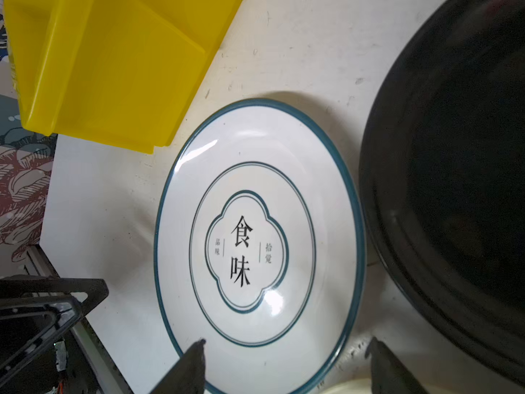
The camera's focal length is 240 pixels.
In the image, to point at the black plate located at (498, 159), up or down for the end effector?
Up

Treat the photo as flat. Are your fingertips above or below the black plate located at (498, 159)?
Below

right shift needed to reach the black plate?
Yes

